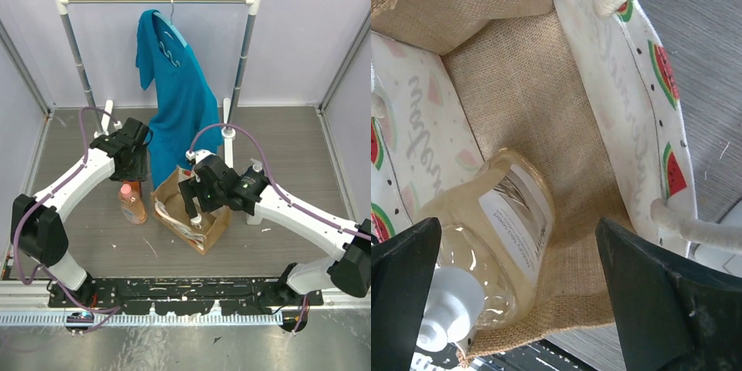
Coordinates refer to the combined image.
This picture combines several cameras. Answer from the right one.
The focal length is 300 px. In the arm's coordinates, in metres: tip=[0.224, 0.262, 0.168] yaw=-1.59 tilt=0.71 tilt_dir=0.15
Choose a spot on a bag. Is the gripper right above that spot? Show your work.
Bag: pixel (503, 85)
Where the gripper would land: (537, 190)
Offset right in the picture ≈ -0.038 m
Offset up in the picture ≈ 0.089 m
Picture right, in the arm's axes = (cos(yaw), sin(yaw)) = (cos(-1.59), sin(-1.59)) = (-0.019, -1.000)
Picture up, in the arm's axes = (-sin(yaw), cos(yaw)) = (1.000, -0.019)
Move = offset right * picture right + offset up * picture up = -0.038 * (-0.019, -1.000) + 0.089 * (1.000, -0.019) = (0.090, 0.036) m
New position = tip + move = (0.224, 0.262) + (0.090, 0.036) = (0.314, 0.298) m
Distance to move = sqrt(0.090^2 + 0.036^2) = 0.097 m
Lined up (within 0.02 m)? 0.097 >= 0.02, so no
